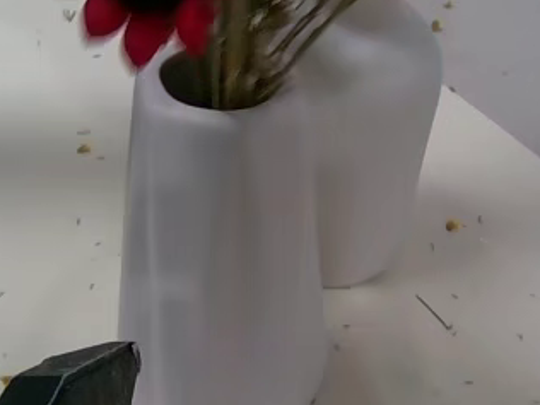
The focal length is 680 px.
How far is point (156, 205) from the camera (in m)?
0.17
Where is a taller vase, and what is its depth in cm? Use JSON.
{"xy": [221, 284], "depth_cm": 18.0}
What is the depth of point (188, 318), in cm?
19.0
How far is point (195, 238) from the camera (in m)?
0.17
